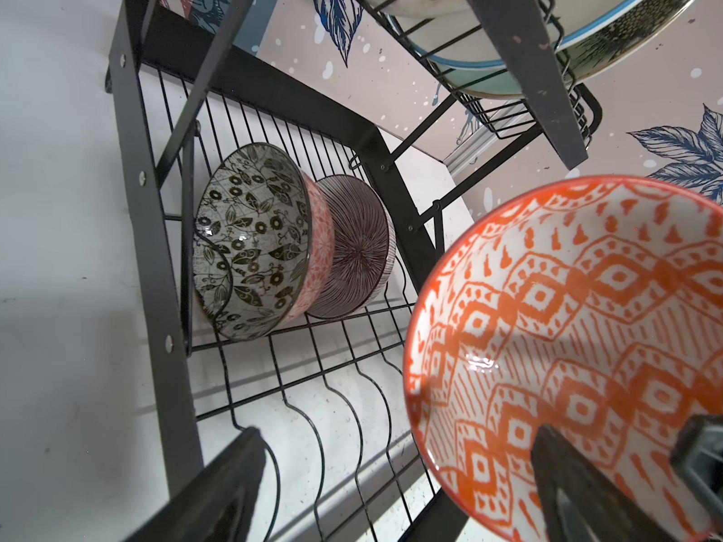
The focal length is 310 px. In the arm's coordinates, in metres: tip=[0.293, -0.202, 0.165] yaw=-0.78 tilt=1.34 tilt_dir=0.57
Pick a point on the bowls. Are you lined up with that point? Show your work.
Bowls: at (255, 245)
Where the gripper would land, going straight down: (208, 510)
Offset right in the picture: about -0.039 m, ignoring height (the point only appears right of the landing spot because of the viewpoint)
Offset up in the picture: about 0.152 m
Picture right, in the arm's axes = (cos(yaw), sin(yaw)) = (cos(-0.78), sin(-0.78)) = (0.711, -0.703)
Picture up, in the arm's axes = (-sin(yaw), cos(yaw)) = (0.703, 0.711)
Move = offset right * picture right + offset up * picture up = -0.039 * (0.711, -0.703) + 0.152 * (0.703, 0.711) = (0.079, 0.135) m
New position = tip + move = (0.293, -0.202) + (0.079, 0.135) = (0.372, -0.067) m
Distance to move = sqrt(0.079^2 + 0.135^2) = 0.156 m
Lined up (within 0.02 m)? 0.156 >= 0.02, so no
